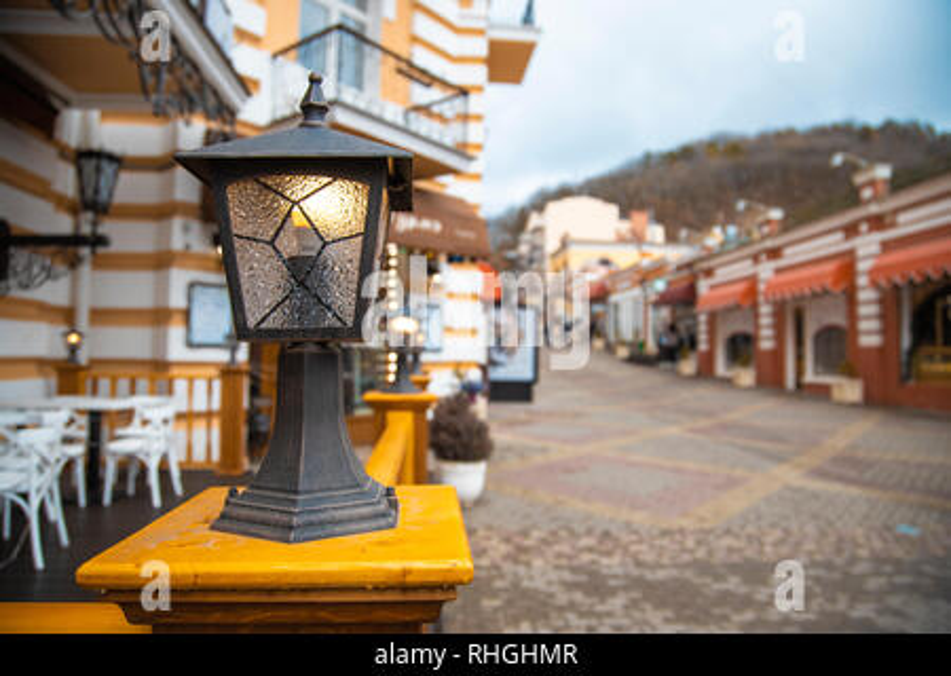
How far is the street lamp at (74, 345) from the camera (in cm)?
554.7
